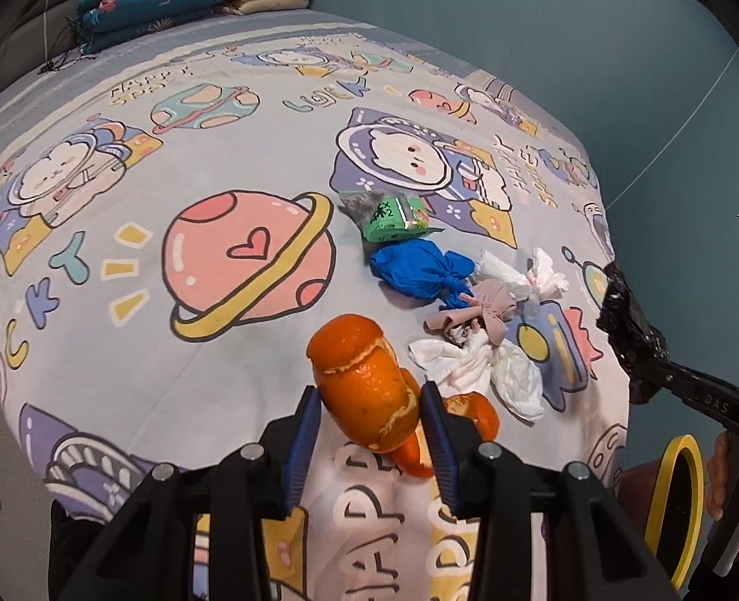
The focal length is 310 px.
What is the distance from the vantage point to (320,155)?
1.113 feet

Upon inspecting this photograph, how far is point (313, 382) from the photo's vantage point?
0.649 ft

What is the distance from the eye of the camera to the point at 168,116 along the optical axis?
316mm

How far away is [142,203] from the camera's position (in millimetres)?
230

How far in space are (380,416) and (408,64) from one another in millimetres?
969

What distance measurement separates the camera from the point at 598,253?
449 mm

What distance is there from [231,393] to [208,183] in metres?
0.215

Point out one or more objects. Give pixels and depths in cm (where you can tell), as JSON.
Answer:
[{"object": "yellow-rimmed bin", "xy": [669, 508]}, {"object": "orange peel", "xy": [365, 378], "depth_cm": 10.8}]

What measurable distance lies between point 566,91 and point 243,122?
1.522 meters

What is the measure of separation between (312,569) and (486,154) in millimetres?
599

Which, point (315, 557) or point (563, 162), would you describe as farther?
point (563, 162)

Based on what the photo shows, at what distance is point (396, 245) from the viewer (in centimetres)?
25.6

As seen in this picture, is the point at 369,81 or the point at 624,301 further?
the point at 369,81

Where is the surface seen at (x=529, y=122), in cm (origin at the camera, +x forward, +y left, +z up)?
(71.5, -47.4, 53.9)

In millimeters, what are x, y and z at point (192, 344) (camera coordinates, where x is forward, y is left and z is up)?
(184, 122, -29)

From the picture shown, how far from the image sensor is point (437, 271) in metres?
0.249

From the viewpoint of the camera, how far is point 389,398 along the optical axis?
0.108 meters

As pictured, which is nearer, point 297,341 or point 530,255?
point 297,341
